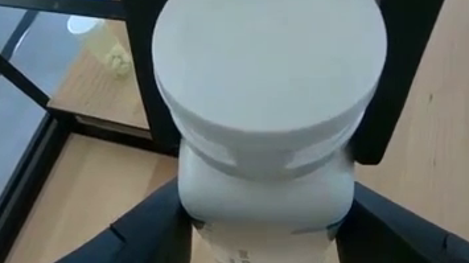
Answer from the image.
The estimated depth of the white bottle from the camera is 64 mm.
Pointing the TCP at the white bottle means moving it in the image up.
